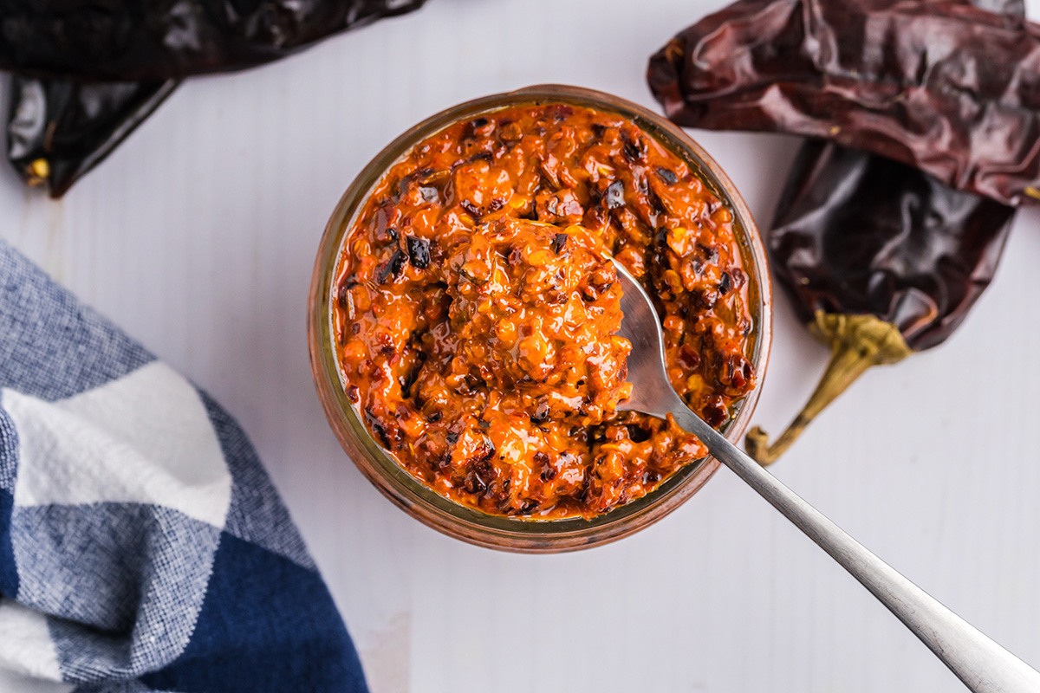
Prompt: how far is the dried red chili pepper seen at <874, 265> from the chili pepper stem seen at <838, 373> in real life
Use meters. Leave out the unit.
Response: 0.023

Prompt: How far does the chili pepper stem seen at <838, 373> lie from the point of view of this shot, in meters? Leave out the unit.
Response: 0.263

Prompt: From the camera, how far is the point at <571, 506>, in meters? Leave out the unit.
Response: 0.223

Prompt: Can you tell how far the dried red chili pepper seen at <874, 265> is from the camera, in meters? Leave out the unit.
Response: 0.263

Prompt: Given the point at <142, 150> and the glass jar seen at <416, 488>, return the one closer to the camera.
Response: glass jar seen at <416, 488>

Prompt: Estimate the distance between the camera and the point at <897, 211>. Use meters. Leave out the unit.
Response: 0.262

